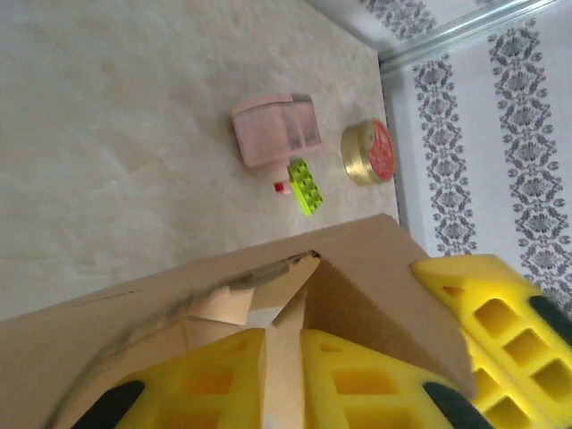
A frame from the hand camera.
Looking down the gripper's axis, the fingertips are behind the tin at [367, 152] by forty-two centimetres.
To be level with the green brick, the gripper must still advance thirty-three centimetres.
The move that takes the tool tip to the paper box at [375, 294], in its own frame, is two centimetres to the right, two centimetres up and zero centimetres forward.
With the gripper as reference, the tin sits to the right.
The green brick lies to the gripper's right.
